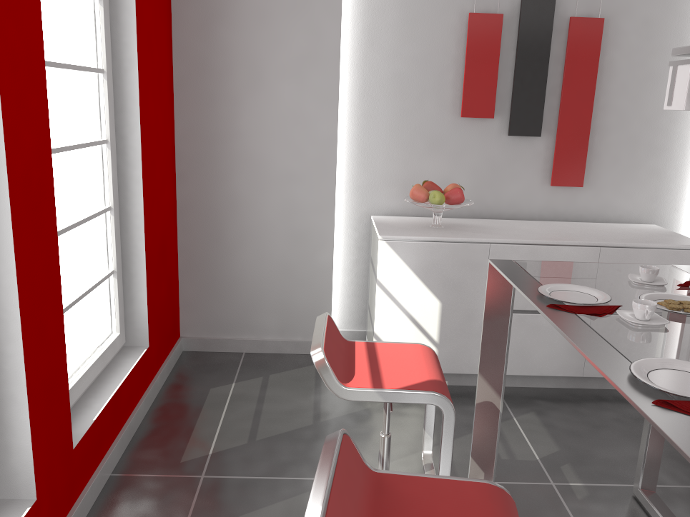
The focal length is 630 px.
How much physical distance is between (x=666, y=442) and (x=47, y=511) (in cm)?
276

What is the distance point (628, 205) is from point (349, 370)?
2836 mm

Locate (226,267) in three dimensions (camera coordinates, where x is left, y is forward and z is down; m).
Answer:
(0.73, 3.89, 0.05)

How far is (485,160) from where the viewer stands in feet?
13.1

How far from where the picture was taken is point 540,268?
232 centimetres

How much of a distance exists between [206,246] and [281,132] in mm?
828

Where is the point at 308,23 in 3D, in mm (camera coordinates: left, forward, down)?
(205, 3565, -1325)

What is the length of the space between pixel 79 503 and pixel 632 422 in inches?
105

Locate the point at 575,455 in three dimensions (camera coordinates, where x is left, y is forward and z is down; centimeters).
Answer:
(-108, 297, 92)

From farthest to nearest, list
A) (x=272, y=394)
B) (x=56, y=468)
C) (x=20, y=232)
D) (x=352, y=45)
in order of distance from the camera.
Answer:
(x=352, y=45) → (x=272, y=394) → (x=56, y=468) → (x=20, y=232)

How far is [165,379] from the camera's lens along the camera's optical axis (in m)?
3.57

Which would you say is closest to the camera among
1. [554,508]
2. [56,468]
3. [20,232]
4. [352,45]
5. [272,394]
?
[20,232]

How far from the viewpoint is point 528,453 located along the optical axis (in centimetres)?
297

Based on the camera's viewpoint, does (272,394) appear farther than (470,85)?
No

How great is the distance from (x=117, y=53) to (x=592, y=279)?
7.49 feet

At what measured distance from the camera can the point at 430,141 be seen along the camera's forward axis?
3950 mm

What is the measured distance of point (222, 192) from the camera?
3.78m

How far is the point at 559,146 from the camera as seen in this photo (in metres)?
3.92

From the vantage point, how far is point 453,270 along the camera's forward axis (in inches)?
136

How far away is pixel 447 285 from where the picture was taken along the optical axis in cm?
346

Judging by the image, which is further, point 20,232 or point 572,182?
point 572,182

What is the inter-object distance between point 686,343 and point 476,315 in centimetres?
190

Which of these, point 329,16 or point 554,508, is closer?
point 554,508
